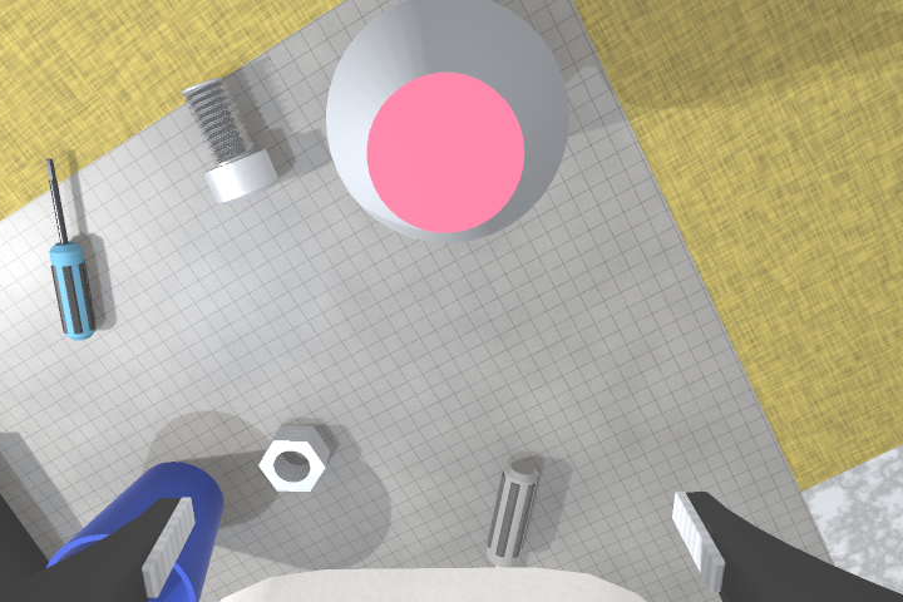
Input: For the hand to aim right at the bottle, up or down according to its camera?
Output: Needs to go up.
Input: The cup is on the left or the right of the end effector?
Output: Left for the cup.
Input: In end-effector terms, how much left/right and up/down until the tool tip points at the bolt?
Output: You'd go 9.2cm left and 4.9cm up.
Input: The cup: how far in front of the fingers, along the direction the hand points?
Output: 17.1cm more.
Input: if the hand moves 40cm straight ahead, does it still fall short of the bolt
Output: nope
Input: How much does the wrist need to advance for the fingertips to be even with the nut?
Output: 20.5cm more.
